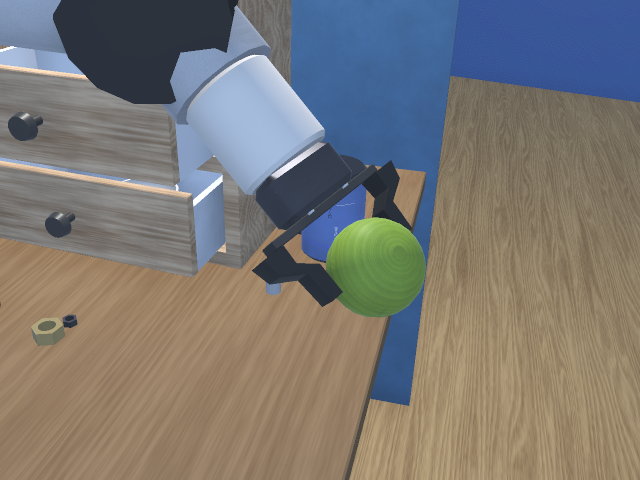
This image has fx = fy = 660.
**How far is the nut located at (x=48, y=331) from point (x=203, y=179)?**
It comes to 29.1 cm.

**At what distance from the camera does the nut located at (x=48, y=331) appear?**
It's roughly 62.0 cm from the lens.

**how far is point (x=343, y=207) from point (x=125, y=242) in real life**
Just about 23.9 cm.

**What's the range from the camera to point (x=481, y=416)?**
Point (x=481, y=416) sits about 148.4 cm away.

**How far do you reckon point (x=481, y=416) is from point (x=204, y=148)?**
Roughly 106.1 cm in a straight line.

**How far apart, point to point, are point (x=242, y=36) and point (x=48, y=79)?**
~29.0 cm

